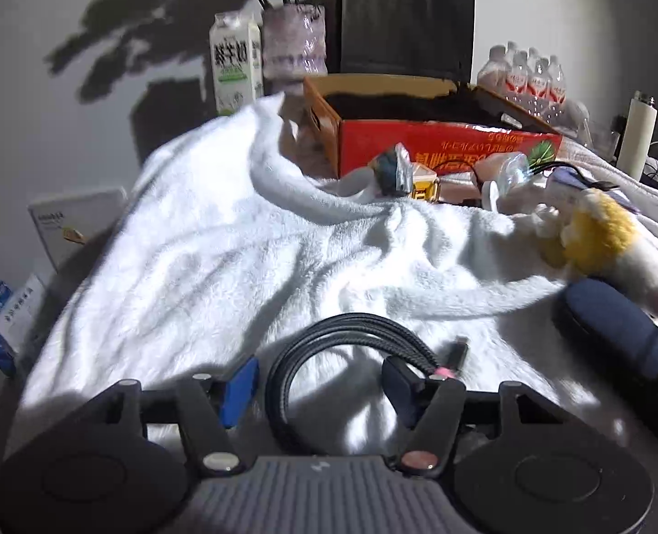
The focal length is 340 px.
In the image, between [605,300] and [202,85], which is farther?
[202,85]

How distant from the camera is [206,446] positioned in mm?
60

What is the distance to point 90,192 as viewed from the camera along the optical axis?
77.4cm

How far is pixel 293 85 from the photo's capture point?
556mm

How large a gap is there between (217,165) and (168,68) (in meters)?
0.507

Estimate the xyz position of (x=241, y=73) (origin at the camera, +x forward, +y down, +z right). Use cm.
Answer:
(49.0, -32.6, -14.4)

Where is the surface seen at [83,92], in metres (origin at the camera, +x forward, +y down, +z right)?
(0.610, -0.452, -0.620)

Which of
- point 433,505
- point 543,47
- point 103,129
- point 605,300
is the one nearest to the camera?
point 433,505

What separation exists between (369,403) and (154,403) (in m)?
0.097

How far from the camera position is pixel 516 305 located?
20.2 cm

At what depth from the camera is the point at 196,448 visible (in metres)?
0.059

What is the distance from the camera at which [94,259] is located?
904 millimetres

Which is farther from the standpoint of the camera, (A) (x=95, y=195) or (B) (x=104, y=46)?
(A) (x=95, y=195)

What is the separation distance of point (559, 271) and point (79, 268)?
48.67 inches

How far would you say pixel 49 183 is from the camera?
0.747 metres

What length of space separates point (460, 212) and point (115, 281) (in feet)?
0.897

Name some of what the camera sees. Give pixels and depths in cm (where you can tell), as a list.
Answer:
- coiled black cable (348, 361)
- white towel (233, 246): 25.2 cm

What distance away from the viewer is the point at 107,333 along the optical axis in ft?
0.574
